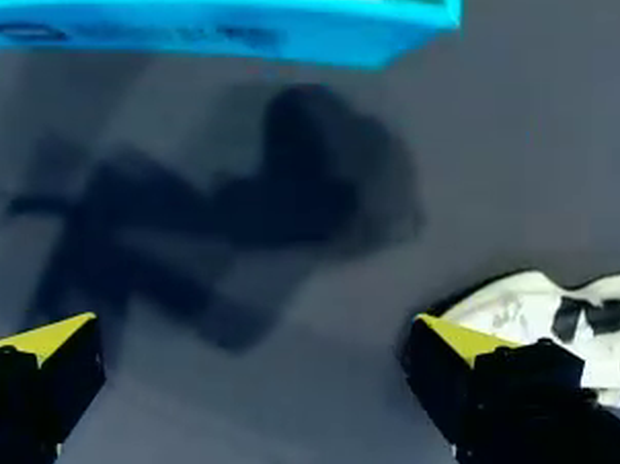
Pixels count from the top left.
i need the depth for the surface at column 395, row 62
About 31.6 cm.
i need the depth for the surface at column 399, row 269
About 35.4 cm.
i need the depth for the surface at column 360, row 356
About 36.9 cm.
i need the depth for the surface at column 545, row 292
About 34.2 cm.
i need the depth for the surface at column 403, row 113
About 32.6 cm.
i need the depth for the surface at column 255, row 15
About 19.1 cm.
